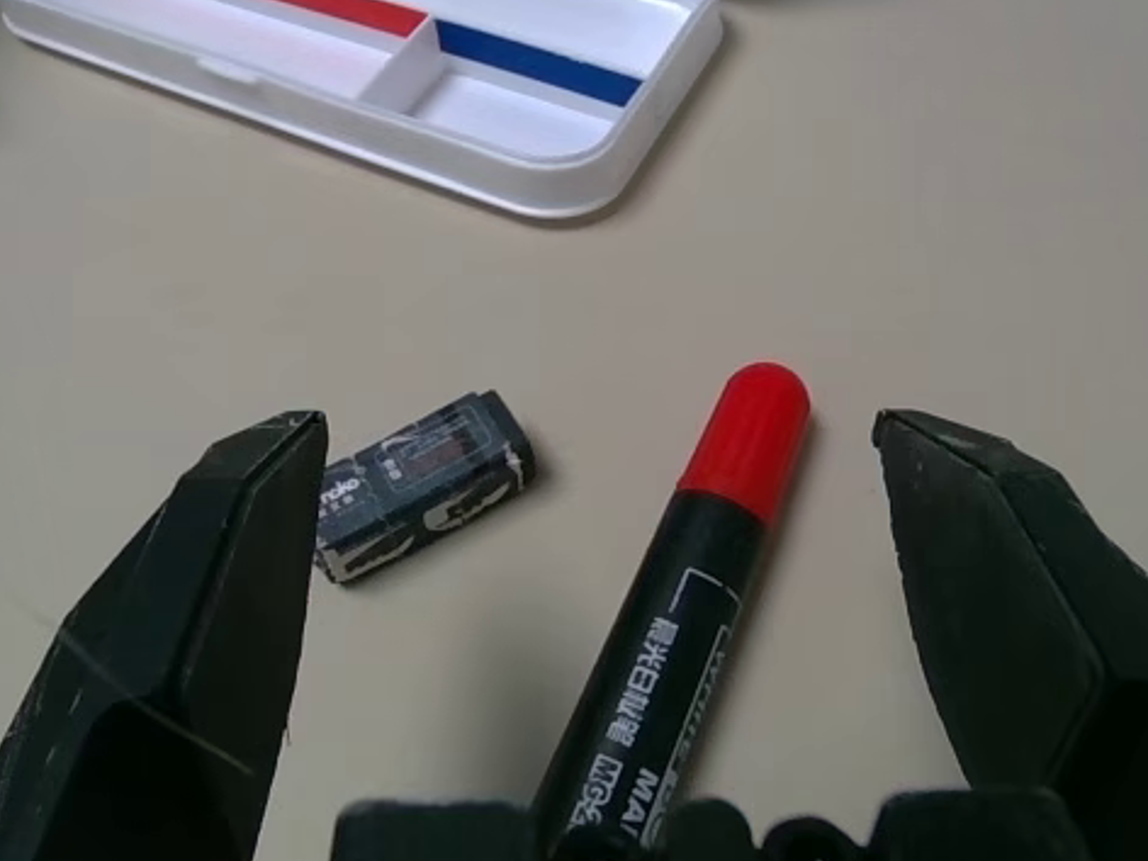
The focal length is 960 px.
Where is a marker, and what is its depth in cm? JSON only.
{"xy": [601, 803], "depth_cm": 13.7}
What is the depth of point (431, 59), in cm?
23.8
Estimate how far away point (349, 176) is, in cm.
22.7
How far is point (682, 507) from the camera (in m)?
0.163
